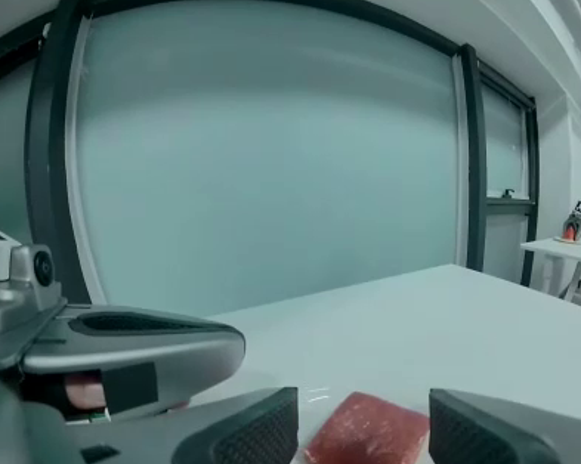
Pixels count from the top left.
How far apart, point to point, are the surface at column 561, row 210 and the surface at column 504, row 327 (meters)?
1.848
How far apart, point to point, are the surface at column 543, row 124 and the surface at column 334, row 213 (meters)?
1.862
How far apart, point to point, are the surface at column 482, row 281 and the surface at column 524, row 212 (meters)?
1.638
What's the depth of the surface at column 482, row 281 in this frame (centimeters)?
32.1
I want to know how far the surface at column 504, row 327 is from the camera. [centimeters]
18.4
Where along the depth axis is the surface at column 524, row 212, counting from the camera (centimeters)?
115.0
